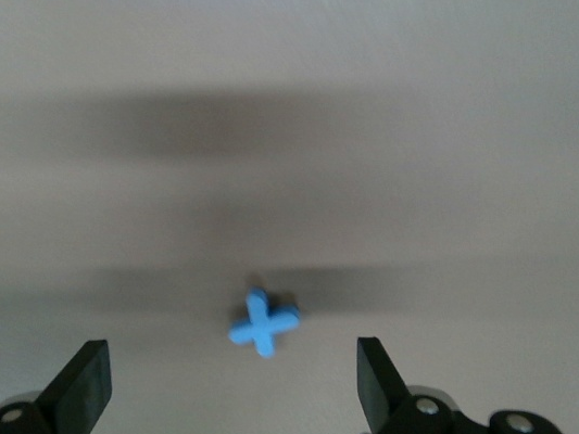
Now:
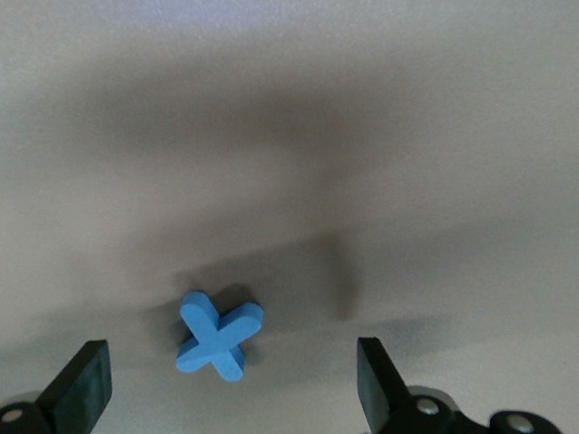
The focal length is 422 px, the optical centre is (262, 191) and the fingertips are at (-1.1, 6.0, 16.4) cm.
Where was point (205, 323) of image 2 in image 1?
[260, 310]
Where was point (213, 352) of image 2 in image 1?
[258, 332]
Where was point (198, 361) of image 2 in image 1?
[245, 336]
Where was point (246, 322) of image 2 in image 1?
[288, 317]
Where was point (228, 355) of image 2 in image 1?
[268, 337]
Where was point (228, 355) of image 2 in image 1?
[268, 337]
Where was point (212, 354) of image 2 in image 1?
[257, 333]
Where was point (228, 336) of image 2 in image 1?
[273, 324]
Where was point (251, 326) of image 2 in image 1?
[291, 321]
